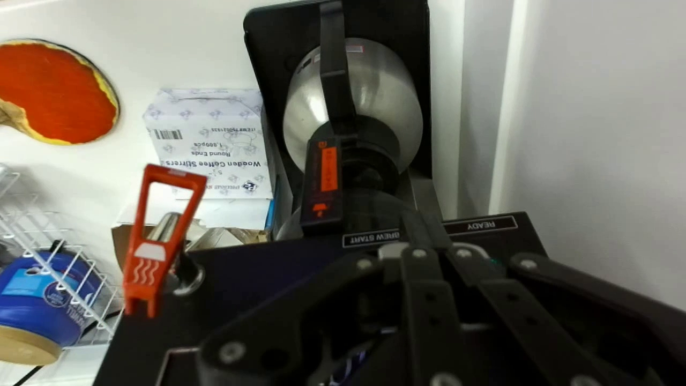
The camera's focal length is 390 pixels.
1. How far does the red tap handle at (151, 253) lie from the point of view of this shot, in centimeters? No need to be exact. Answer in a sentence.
The red tap handle at (151, 253) is at a depth of 17 centimeters.
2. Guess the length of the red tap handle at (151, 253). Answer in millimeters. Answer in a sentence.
The longest visible dimension of the red tap handle at (151, 253) is 59 millimeters.
